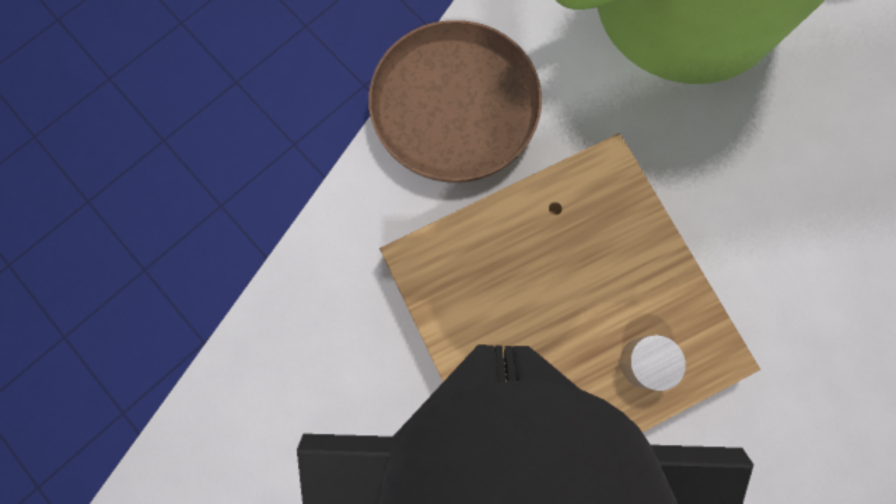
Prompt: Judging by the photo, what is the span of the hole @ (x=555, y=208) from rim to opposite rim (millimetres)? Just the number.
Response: 6

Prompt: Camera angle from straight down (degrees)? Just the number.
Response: 11

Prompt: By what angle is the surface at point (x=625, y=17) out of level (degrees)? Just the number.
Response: 89

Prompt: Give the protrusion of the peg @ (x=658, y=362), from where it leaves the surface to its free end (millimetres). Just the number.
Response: 13

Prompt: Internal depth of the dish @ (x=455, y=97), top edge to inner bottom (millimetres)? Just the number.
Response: 9

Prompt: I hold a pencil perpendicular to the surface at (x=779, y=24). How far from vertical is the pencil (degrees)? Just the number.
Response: 89

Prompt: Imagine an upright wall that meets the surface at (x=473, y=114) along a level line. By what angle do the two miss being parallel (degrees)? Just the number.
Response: 90

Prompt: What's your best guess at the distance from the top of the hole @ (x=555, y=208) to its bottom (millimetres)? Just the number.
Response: 5

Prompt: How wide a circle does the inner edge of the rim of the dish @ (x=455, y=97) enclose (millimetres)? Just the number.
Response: 73

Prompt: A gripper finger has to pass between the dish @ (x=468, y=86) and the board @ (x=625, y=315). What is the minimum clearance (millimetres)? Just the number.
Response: 9

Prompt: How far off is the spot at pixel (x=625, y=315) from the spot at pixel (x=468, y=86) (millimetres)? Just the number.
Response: 122

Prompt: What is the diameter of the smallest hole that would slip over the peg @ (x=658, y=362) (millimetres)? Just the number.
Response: 20

